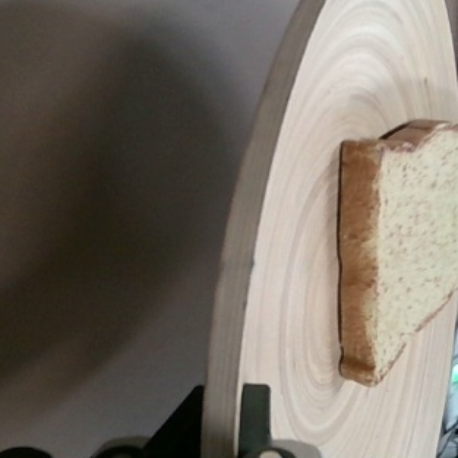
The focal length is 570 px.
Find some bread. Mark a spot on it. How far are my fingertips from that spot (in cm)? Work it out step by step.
Where the fingertips would meet: at (223, 438), depth ~ 16.4 cm
Bread: at (408, 185), depth ~ 24.5 cm
Forward = object depth - fingertip depth = 24.5 - 16.4 = 8.1 cm
Right of the fingertips ~ 7.5 cm
Down from the fingertips ~ -7.9 cm
Total distance = sqrt(forward**2 + right**2 + down**2) = sqrt(8.1**2 + 7.5**2 + (-7.9)**2) = 13.6 cm
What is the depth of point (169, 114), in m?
0.27
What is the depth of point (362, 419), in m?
0.28
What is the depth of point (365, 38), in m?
0.22
